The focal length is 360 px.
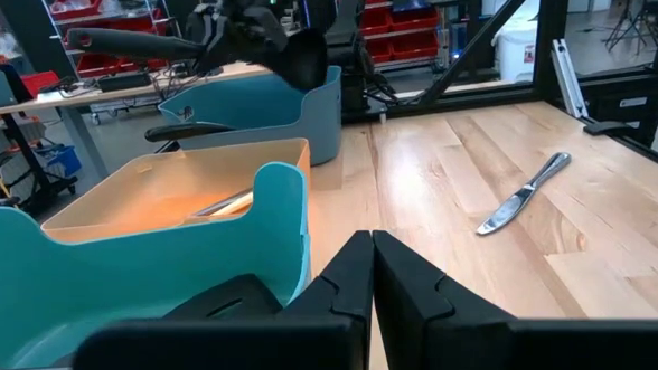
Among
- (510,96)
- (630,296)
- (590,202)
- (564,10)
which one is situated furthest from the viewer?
(510,96)

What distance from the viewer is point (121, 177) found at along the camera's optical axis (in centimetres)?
47.7

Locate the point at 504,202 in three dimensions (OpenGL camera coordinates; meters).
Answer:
(0.195, -0.020, -0.396)

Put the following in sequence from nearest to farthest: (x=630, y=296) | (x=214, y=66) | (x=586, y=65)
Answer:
(x=630, y=296) → (x=214, y=66) → (x=586, y=65)

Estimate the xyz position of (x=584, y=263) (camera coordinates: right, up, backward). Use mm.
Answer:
(218, -67, -299)

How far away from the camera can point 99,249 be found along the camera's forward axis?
30.9 centimetres

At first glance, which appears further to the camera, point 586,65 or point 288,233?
point 586,65

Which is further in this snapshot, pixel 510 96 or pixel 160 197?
pixel 510 96

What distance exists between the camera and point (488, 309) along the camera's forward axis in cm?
6.0

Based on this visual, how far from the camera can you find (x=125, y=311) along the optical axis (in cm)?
33.0

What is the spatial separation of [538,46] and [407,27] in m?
3.243

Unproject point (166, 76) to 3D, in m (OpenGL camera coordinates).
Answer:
(-0.953, 0.636, -2.140)

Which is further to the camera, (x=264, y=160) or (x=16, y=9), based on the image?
(x=16, y=9)

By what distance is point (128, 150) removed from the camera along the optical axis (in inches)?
126.15

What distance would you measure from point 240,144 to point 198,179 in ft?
0.276

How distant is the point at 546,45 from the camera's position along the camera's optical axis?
628mm

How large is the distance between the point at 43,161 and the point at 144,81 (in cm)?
128.4

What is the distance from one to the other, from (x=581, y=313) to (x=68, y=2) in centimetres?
470.7

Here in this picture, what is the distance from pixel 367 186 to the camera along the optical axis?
479mm

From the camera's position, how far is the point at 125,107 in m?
3.968

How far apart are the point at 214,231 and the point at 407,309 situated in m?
0.264

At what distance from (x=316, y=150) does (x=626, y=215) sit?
14.81 inches

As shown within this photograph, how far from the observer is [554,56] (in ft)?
2.032
